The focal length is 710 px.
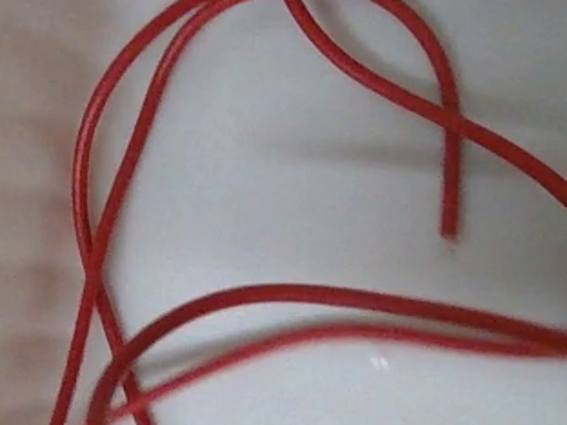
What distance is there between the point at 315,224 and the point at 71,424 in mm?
72

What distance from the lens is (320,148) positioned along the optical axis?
14.6cm

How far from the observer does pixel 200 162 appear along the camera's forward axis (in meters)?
0.154

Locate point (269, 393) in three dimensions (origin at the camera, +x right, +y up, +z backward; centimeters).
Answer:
(-0.3, -3.8, -14.7)

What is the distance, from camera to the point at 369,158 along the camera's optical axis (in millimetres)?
143

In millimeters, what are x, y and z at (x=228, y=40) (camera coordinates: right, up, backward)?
(-12, 36, -153)

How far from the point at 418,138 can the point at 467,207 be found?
17 mm

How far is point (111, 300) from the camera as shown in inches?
6.24

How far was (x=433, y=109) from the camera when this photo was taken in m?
0.137

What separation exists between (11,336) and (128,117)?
0.175ft

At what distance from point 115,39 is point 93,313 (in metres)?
0.061

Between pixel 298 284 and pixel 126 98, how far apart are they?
0.184 feet

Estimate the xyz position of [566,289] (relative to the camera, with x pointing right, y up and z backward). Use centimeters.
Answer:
(5.2, -1.4, -13.0)

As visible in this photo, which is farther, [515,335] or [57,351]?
[57,351]

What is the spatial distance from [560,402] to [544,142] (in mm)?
48

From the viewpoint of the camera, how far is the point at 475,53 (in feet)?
0.452

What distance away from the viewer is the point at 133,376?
156 millimetres

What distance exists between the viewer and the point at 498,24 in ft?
0.448

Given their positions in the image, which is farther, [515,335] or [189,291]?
[189,291]

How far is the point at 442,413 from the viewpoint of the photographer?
0.136 metres
